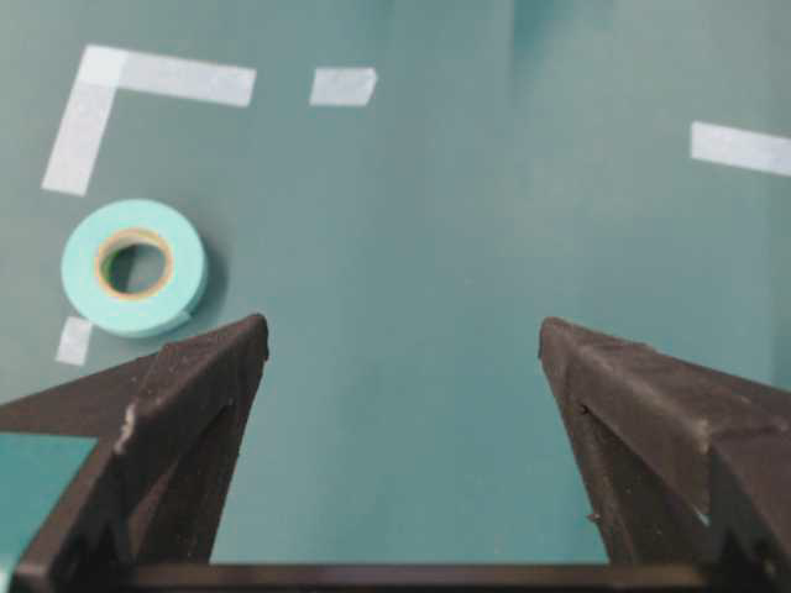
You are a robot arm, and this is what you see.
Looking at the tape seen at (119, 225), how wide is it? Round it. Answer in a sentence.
Width-wise, the tape seen at (119, 225) comes in at 6 centimeters.
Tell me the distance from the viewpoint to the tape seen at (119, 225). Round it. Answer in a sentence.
The camera is separated from the tape seen at (119, 225) by 32 centimeters.
